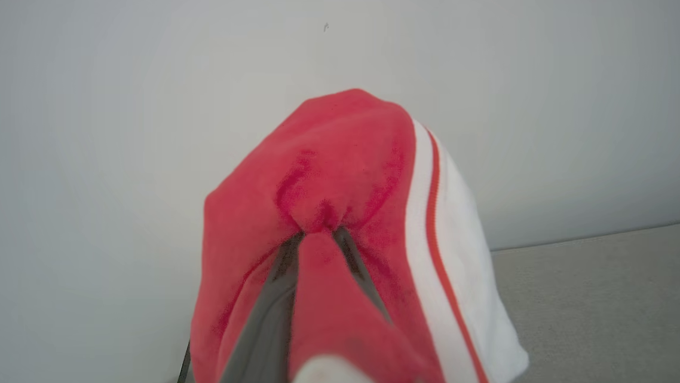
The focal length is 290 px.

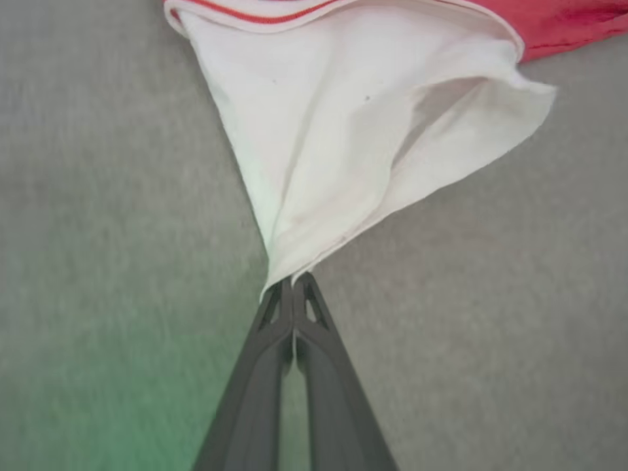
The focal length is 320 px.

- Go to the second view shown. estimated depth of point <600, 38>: 18.4 cm
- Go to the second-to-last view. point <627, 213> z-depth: 53.8 cm
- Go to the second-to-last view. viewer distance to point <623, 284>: 38.5 cm
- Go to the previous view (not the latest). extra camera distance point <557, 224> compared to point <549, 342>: 20.4 cm
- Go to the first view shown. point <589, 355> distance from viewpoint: 33.8 cm
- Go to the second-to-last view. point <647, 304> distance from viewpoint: 36.3 cm
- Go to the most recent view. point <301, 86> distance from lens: 13.1 cm
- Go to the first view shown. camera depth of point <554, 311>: 37.8 cm
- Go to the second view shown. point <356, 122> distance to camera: 13.2 cm
